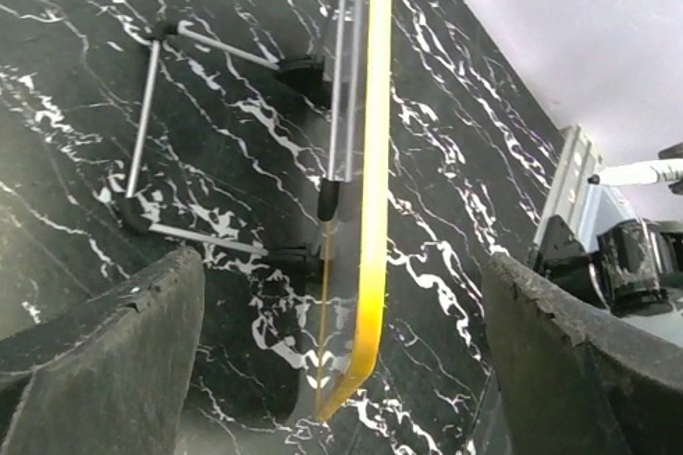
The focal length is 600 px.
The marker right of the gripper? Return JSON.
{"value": true}

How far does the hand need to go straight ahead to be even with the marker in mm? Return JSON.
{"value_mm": 101}

